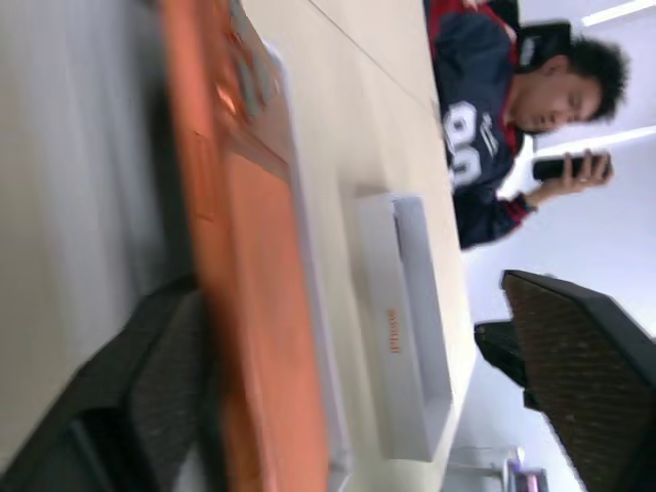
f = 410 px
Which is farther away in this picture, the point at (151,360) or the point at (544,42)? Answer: point at (544,42)
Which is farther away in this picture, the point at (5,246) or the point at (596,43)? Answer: point at (596,43)
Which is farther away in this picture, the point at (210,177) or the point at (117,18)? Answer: point at (117,18)
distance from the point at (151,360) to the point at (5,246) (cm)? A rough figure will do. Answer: 6
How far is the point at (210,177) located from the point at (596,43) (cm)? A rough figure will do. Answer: 110
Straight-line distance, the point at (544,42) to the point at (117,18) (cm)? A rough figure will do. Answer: 108
